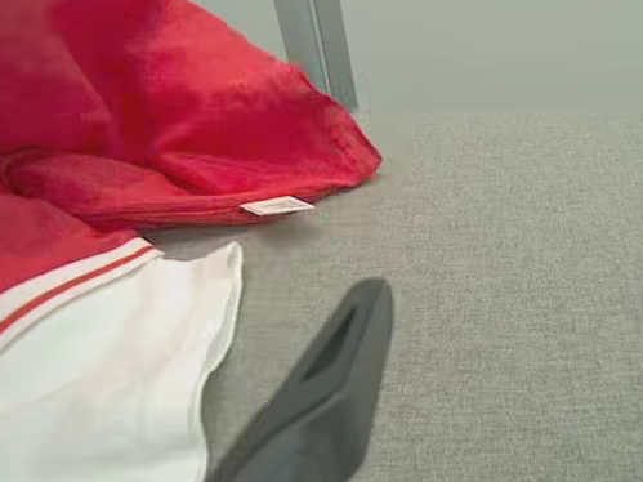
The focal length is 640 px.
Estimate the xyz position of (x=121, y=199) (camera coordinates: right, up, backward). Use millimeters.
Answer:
(-96, 21, -352)

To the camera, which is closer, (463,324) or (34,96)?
(463,324)

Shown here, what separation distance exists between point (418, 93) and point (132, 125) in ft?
1.652

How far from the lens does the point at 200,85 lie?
357mm

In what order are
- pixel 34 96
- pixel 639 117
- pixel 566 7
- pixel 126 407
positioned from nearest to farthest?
1. pixel 126 407
2. pixel 34 96
3. pixel 639 117
4. pixel 566 7

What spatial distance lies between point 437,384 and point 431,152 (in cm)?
19.8

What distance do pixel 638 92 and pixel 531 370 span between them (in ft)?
2.102

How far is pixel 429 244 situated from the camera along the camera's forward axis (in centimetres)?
31.0

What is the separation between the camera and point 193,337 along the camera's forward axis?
28.0cm

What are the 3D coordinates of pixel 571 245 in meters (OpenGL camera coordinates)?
(0.119, -0.002, -0.290)

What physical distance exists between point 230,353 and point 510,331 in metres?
0.113

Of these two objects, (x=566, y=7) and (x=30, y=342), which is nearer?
(x=30, y=342)

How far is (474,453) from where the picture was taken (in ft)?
0.691

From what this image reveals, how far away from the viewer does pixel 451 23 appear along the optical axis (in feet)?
2.456

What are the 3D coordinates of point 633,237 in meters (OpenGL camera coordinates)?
(0.150, 0.001, -0.287)

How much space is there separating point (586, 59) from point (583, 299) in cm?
57.4

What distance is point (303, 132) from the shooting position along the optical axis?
1.192 ft

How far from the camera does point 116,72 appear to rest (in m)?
0.360

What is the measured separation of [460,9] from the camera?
737mm

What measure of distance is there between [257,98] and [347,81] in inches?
19.05

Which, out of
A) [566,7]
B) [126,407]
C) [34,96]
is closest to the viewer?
[126,407]

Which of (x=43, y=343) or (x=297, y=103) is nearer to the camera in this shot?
(x=43, y=343)

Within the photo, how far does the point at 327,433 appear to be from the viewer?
0.272ft
